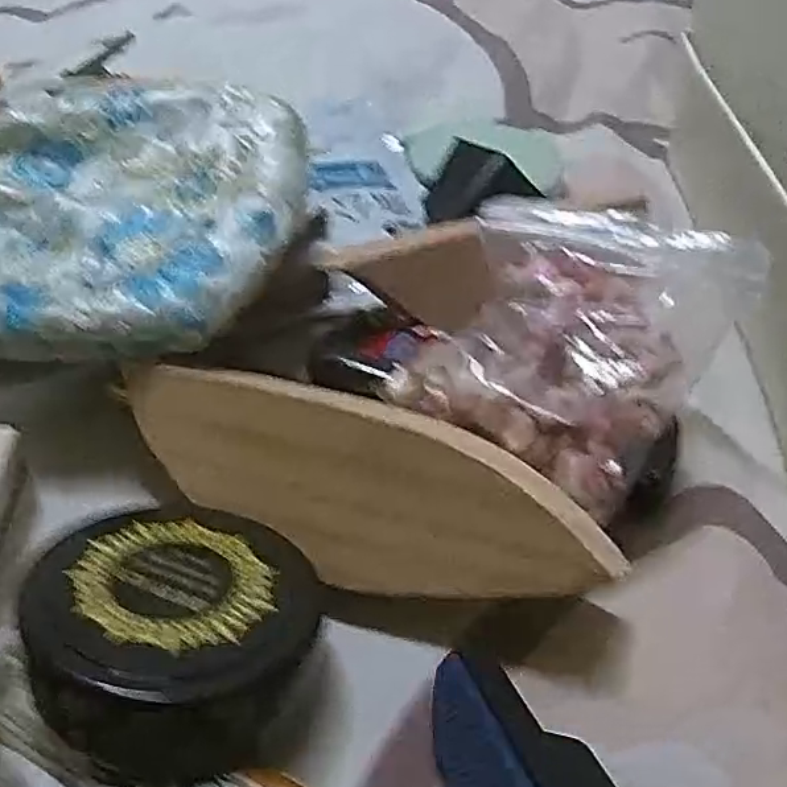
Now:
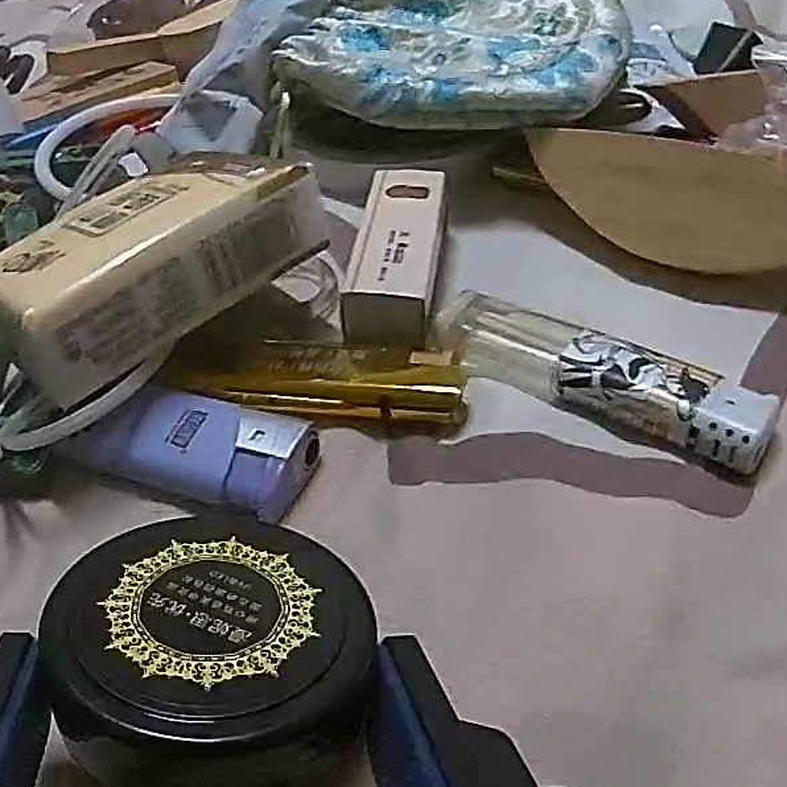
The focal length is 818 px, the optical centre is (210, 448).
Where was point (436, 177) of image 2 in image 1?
[0, 440]
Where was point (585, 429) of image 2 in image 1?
out of view
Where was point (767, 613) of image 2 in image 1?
out of view
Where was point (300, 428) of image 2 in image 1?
out of view
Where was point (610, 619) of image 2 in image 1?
out of view
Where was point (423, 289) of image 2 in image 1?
out of view
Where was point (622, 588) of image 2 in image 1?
out of view
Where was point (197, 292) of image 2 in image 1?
out of view
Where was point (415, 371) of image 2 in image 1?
out of view
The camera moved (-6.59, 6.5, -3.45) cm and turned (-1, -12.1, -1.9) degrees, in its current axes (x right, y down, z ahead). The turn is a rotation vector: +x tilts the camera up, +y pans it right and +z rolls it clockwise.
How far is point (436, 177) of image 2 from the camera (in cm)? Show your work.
Same point in image 1: (0, 440)
Lens distortion: too large to triangulate
Depth ≈ 19.8 cm
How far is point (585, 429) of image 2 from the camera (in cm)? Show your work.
Same point in image 1: out of view, so can't triangulate
Depth ≈ 15.1 cm
